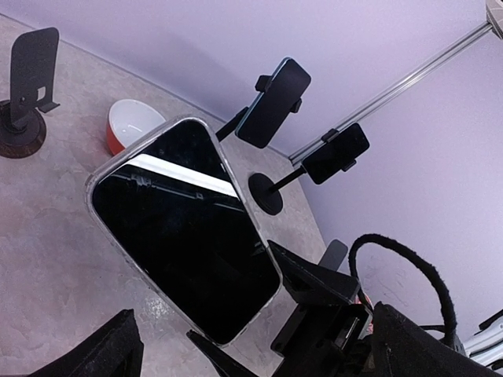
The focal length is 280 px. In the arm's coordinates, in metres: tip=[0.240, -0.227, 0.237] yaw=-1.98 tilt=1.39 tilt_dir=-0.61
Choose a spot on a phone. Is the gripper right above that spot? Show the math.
Phone: at (185, 228)
Spot straight below the gripper: (79, 362)
Gap right in the picture ≈ -0.018 m (measured in the arm's xy plane; from this camera angle, the point appears right of the landing spot)
Gap up in the picture ≈ 0.057 m
Picture right, in the arm's axes = (cos(yaw), sin(yaw)) = (cos(-1.98), sin(-1.98)) = (-0.398, -0.917)
Picture up, in the arm's axes = (-sin(yaw), cos(yaw)) = (0.917, -0.398)
Move = gap right × picture right + gap up × picture up = -0.018 × (-0.398, -0.917) + 0.057 × (0.917, -0.398) = (0.059, -0.006) m
Target = tip + move = (0.240, -0.227) + (0.059, -0.006) = (0.299, -0.233) m
Distance to move = √(0.059² + (-0.006)²) = 0.059 m
Lined up (within 0.02 m)? 0.059 ≥ 0.02, so no
